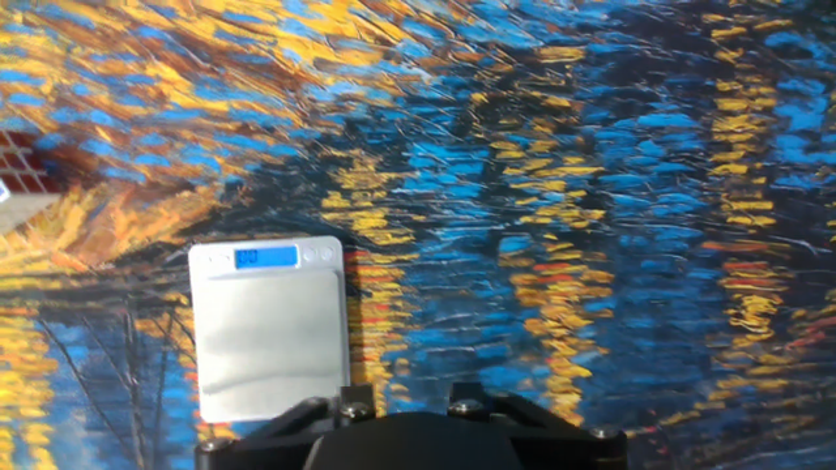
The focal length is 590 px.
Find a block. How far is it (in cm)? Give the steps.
Location: (30, 191)
Endpoints: (30, 136), (30, 218)
Size in pixels = 218 - 136 = 82 px
True size ≈ 5.8 cm
Distance = focal length · true size / size in pixels = 590 · 5.8 / 82 = 41.7 cm
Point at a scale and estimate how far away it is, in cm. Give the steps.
Location: (268, 289)
Endpoints: (194, 334), (347, 324)
Size in pixels = √((347 - 194)² + (334 - 324)²) = 153 px
True size ≈ 10.5 cm
Distance = focal length · true size / size in pixels = 590 · 10.5 / 153 = 40.5 cm
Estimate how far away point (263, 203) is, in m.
0.418
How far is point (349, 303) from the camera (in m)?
0.423
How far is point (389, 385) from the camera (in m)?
0.427
